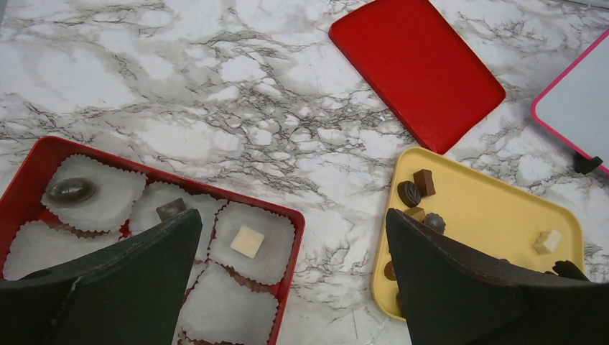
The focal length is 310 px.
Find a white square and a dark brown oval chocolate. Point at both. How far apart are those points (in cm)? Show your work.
White square: pixel (248, 240), depth ≈ 32.4 cm
Dark brown oval chocolate: pixel (408, 193), depth ≈ 39.2 cm
Difference across the image ≈ 19.5 cm
Depth difference = 39.2 - 32.4 = 6.8 cm
Distance = sqrt(difference across the image^2 + depth difference^2) = sqrt(19.5^2 + 6.8^2) = 20.7 cm
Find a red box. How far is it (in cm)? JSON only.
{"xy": [21, 208], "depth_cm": 27.1}
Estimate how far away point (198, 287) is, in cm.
30.5
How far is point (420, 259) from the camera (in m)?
0.105
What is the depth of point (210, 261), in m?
0.315
